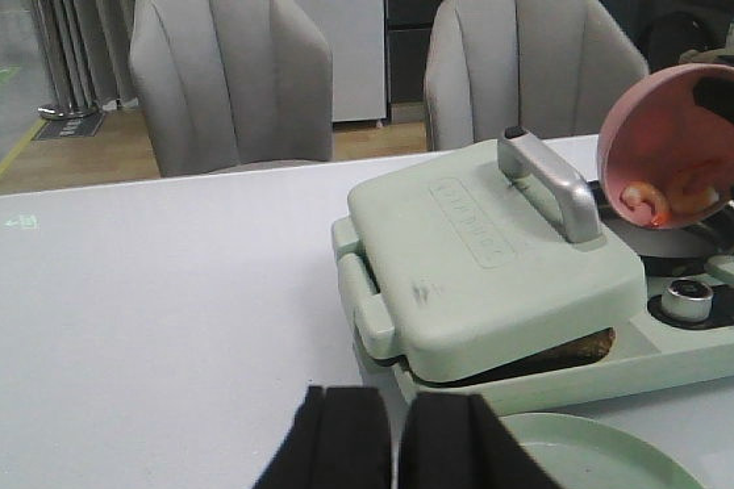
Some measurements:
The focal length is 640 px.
To centre the pink bowl located at (659, 137) in view, should the wrist camera pan left or right? -> right
Is the shrimp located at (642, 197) neither left of the centre nor in the exact middle of the photo? -> yes
